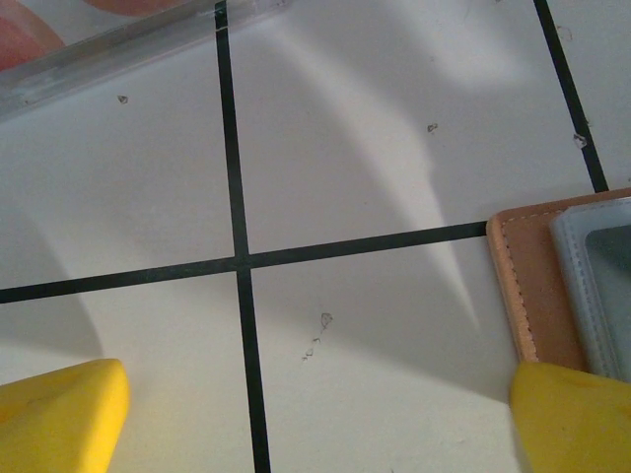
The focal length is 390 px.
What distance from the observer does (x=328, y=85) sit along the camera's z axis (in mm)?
117

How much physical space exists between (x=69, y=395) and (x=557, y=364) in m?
0.108

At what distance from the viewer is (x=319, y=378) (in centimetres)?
9.8

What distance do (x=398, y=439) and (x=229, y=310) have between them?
5.3 centimetres

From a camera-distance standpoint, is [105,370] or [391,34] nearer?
[105,370]

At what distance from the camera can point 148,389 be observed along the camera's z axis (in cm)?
9.9

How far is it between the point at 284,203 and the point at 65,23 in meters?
0.080

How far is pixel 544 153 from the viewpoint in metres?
0.108

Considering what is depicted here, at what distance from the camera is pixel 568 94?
0.112 metres

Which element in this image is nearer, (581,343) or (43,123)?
(581,343)

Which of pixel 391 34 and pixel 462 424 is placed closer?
pixel 462 424

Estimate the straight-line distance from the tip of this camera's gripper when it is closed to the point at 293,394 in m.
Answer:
0.009

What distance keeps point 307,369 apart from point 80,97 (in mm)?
107

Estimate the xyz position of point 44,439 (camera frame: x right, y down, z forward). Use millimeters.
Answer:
(-47, 35, 67)

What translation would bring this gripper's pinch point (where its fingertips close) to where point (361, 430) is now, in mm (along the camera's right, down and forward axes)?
(10, 13, 1)

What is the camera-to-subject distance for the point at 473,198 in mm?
107

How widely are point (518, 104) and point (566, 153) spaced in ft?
0.063

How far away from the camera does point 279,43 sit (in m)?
0.121

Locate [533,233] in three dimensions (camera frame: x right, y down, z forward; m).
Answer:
(0.057, -0.001, 0.100)

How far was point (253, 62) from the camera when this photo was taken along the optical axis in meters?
0.120

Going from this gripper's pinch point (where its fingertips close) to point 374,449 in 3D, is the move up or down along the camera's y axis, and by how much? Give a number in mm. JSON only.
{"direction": "down", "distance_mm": 17}

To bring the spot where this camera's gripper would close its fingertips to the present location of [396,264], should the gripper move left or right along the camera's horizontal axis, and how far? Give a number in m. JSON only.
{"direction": "right", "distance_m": 0.021}

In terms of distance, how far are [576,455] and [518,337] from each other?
2.8 cm

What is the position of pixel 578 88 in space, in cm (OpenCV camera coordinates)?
(7.7, -4.4, 11.2)

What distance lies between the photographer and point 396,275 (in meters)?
0.103
